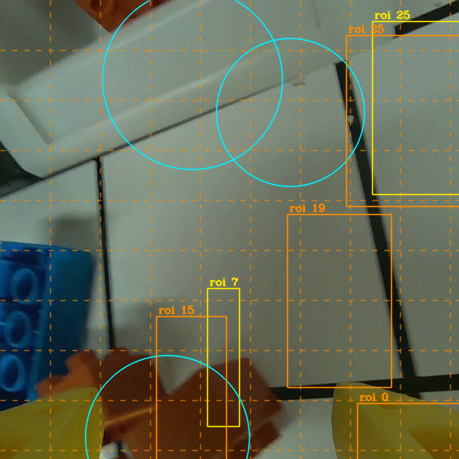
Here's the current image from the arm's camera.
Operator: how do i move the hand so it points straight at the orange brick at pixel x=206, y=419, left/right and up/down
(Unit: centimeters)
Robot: Left by 0.2 cm and down by 0.8 cm.
